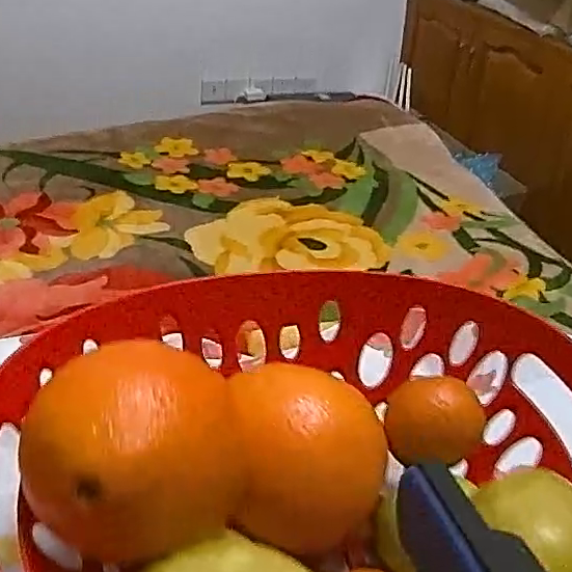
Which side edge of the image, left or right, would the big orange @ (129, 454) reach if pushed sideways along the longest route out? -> Right.
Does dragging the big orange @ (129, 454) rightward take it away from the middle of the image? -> No.
